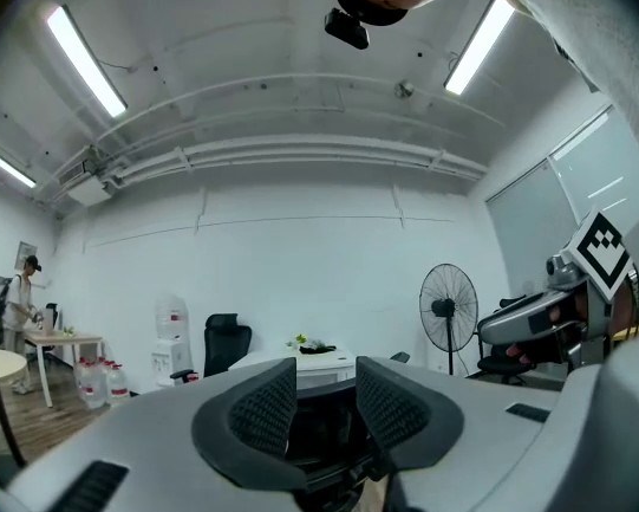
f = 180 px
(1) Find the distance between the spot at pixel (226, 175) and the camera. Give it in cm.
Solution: 264.6
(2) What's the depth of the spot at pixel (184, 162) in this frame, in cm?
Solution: 191.4
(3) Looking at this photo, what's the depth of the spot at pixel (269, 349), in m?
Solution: 1.799
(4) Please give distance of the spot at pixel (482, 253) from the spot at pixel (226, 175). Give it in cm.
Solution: 443.0
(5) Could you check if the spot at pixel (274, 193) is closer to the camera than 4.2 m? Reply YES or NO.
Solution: YES
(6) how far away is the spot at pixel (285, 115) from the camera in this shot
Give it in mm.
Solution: 2400
